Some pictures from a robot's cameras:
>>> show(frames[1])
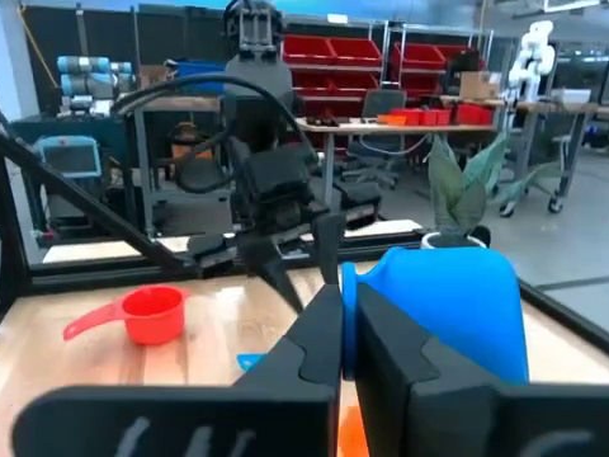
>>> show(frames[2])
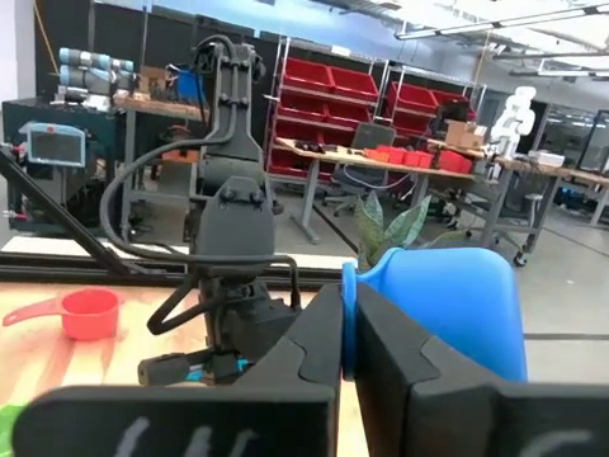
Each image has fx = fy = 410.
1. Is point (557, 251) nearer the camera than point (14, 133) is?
No.
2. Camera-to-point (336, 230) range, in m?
3.77
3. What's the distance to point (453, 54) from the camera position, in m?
5.04
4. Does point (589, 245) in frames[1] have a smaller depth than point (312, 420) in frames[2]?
No.
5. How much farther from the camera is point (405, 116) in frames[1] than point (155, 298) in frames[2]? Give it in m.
2.63
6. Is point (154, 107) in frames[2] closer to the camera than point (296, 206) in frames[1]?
No.
